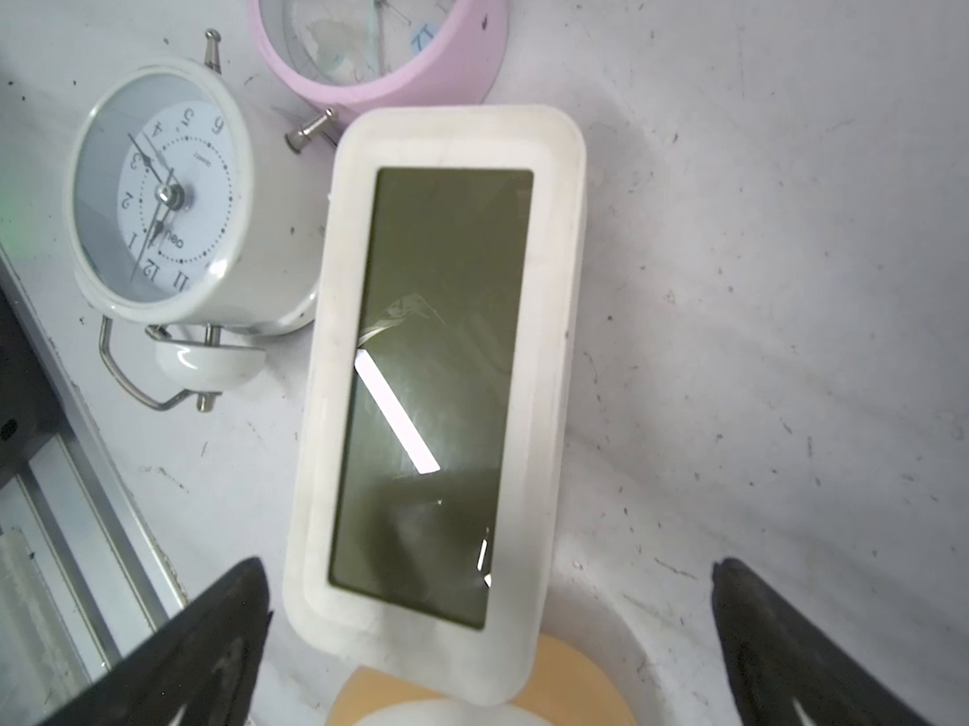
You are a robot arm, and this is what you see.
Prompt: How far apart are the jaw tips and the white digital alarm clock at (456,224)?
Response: 7.9 centimeters

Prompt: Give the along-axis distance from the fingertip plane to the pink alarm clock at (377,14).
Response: 11.8 centimeters

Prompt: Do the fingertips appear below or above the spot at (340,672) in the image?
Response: Above

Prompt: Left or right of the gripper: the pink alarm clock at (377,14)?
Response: Left

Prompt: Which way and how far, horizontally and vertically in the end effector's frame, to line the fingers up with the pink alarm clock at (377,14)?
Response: 4.1 centimeters left, 11.0 centimeters up

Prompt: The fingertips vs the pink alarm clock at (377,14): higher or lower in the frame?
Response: Lower

